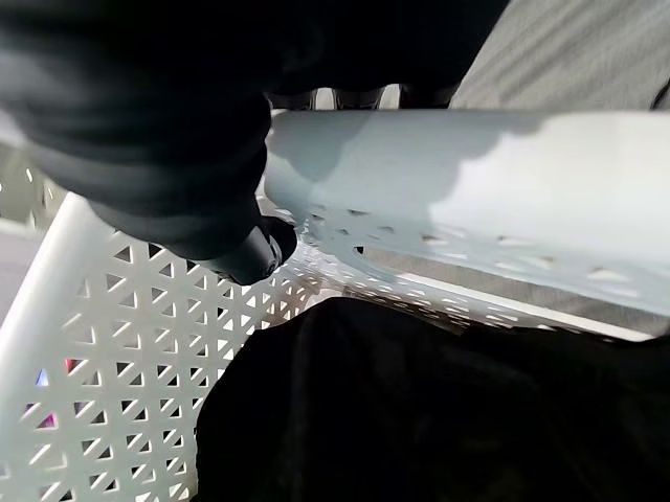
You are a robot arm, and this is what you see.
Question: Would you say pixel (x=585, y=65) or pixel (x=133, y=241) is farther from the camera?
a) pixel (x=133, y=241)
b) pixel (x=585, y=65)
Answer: b)

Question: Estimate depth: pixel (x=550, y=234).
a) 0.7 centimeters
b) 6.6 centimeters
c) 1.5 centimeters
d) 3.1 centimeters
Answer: b)

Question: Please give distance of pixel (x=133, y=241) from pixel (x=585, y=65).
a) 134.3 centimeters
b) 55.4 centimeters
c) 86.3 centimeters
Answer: c)

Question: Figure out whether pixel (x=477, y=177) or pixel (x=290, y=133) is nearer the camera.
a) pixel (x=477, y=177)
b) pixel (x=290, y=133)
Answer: a)

